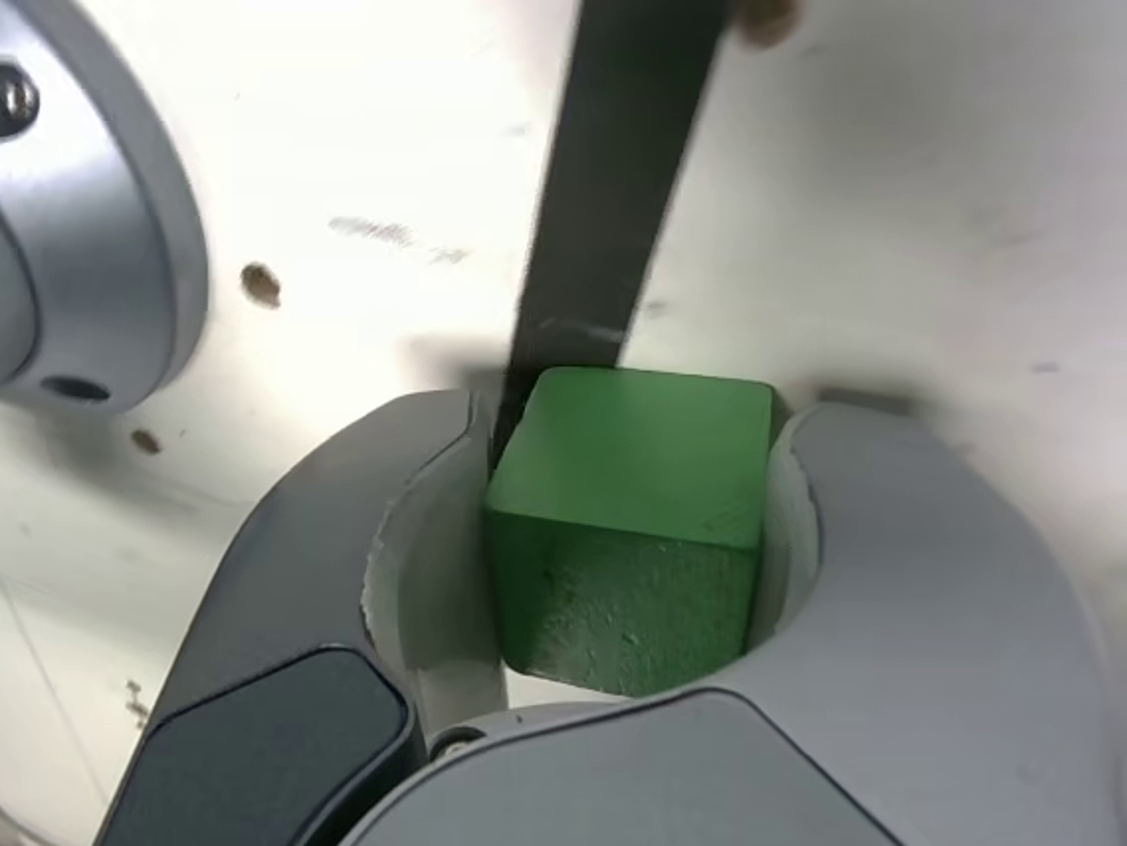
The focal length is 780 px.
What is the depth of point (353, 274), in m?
0.144
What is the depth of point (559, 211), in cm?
12.3
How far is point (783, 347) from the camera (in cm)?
12.6
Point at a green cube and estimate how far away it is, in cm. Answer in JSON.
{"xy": [636, 529], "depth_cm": 10.5}
